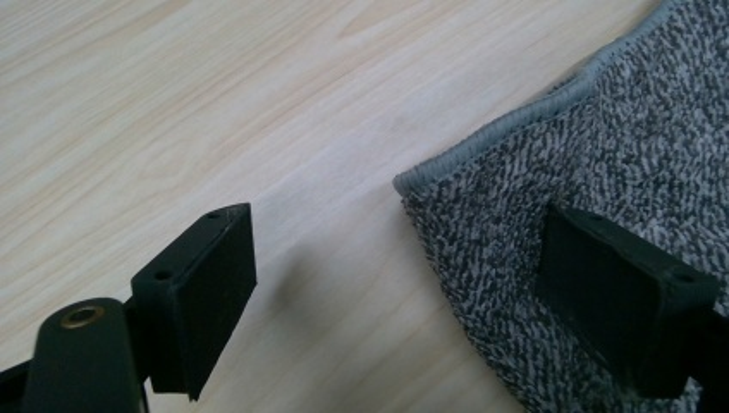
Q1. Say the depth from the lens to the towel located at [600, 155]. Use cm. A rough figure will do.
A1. Approx. 10 centimeters

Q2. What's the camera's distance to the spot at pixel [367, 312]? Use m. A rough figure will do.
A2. Approx. 0.11 meters

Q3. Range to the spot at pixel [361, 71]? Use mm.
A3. Approx. 129 millimeters

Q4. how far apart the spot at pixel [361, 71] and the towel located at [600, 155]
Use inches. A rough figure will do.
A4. Approx. 3 inches

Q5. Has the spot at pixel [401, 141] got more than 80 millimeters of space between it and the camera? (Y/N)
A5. Y

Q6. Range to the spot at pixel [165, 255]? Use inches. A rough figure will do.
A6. Approx. 3 inches

